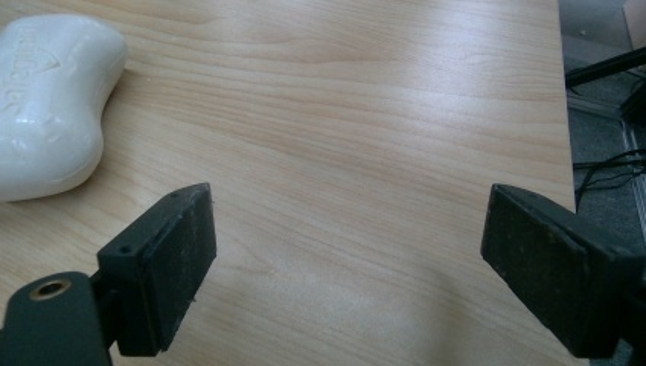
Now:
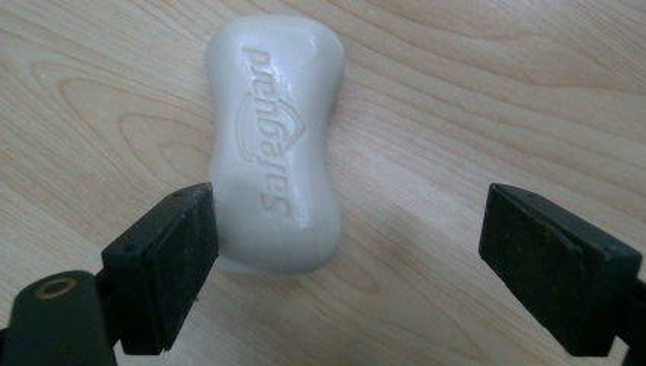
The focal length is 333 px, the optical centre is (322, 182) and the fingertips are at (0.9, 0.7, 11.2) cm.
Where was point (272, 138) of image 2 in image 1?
[23, 69]
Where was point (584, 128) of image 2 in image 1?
[349, 82]
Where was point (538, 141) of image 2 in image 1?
[312, 93]
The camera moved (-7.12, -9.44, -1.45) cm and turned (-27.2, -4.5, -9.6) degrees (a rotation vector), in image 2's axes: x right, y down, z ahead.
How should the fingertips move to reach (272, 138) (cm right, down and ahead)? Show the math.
Match in image 1: (23, 69)
Lens distortion: small
With the camera's turn undone = (23, 69) rotated by (27.2, 4.5, 9.6) degrees = (7, -213)
Parallax in y = -213 - 138 = -351 px
Pixels from centre = -213 - 182 = -395 px
Depth = (focal length * move down - pixels from centre * move ahead) / parallax = (333 * (-9.44) - (-395) * (-1.45)) / (-351) = (-3143.52 - 572.75) / (-351) = -3716.27 / (-351) = 10.6 cm
Right of the camera = (x - centre x) * depth / focal length = (272 - 322) * 10.6 / 333 = -1.6 cm
Down from the camera = (y - centre y) * depth / focal length = (138 - 182) * 10.6 / 333 = -1.4 cm
From the fingertips = (right, down, depth) - fingertips = (-1.6, -1.4, 10.6) - (0.9, 0.7, 11.2) = (-2.5, -2.1, -0.6) cm
Between the fingers? no
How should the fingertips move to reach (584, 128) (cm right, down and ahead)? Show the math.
Match in image 1: (349, 82)
Lens distortion: small
With the camera's turn undone = (349, 82) rotated by (27.2, 4.5, 9.6) degrees = (428, -129)
Parallax in y = -129 - 128 = -257 px
Pixels from centre = -129 - 182 = -311 px
Depth = (focal length * move down - pixels from centre * move ahead) / parallax = (333 * (-9.44) - (-311) * (-1.45)) / (-257) = (-3143.52 - 450.95) / (-257) = -3594.47 / (-257) = 14.0 cm
Right of the camera: about 11.2 cm
Down from the camera: about -2.3 cm
From the fingertips = (right, down, depth) - fingertips = (11.2, -2.3, 14.0) - (0.9, 0.7, 11.2) = (10.3, -3.0, 2.8) cm
Between the fingers? no
